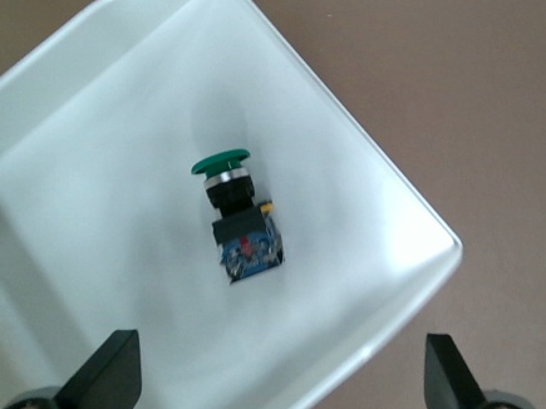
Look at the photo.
Query: Which object, the spot at (335, 1) or the spot at (338, 216), has more distance to the camera?
Result: The spot at (335, 1)
Query: Not the pixel distance, the real one: how far is the spot at (222, 285) from the button at (237, 211)? Roughly is fine. Don't guess: give "skip" if it isn't shown.
Result: 0.06 metres
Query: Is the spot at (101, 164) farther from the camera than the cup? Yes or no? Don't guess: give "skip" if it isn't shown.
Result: skip
